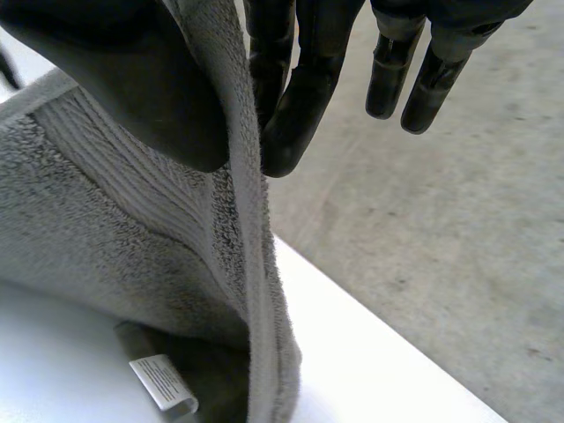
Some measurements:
deeper object, the spot at pixel 424,252 vs the spot at pixel 439,384: The spot at pixel 424,252
the spot at pixel 536,157 depth (from camera): 50.6 centimetres
measured depth of the spot at pixel 488,107: 54.4 centimetres
